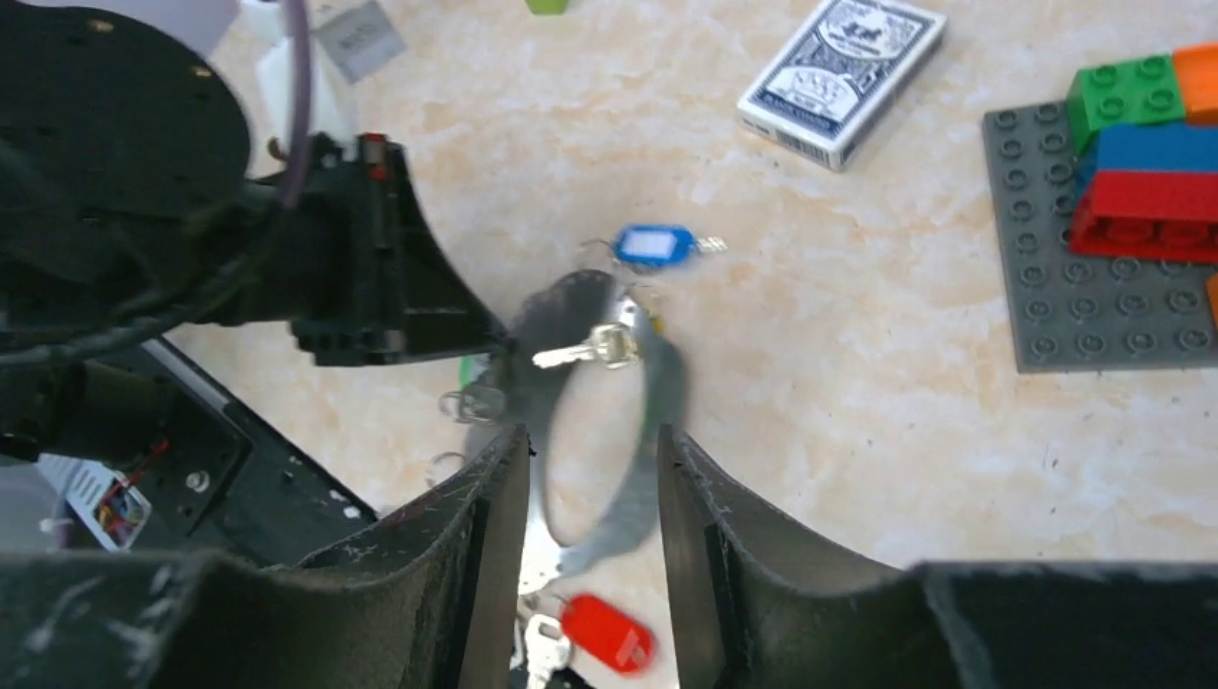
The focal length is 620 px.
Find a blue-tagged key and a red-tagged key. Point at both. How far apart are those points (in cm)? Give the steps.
Blue-tagged key: at (652, 247), depth ≈ 33.4 cm
Red-tagged key: at (615, 639), depth ≈ 28.0 cm
Difference across the image ≈ 18.7 cm
Depth difference = 33.4 - 28.0 = 5.4 cm
Straight-line distance = sqrt(difference across the image^2 + depth difference^2) = sqrt(18.7^2 + 5.4^2) = 19.5 cm
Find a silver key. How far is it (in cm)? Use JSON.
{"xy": [611, 348], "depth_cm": 33.0}
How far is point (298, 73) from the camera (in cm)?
23.8
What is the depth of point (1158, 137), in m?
0.230
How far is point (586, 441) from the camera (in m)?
0.322
